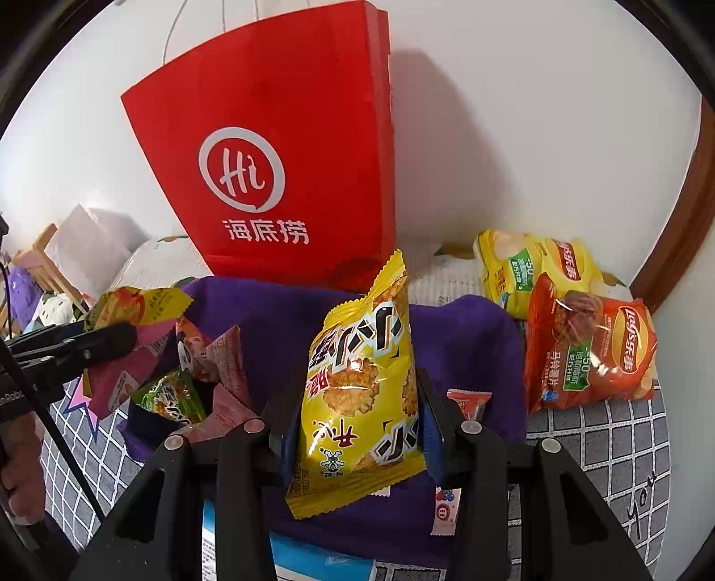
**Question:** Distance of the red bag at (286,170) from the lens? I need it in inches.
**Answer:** 7.2 in

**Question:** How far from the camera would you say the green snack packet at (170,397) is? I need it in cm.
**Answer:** 18.5 cm

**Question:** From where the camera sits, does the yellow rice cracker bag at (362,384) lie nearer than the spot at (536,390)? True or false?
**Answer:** true

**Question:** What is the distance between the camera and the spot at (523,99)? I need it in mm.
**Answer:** 189 mm

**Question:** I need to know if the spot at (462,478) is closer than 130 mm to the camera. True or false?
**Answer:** true

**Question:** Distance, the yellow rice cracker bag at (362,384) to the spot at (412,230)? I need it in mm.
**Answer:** 306 mm

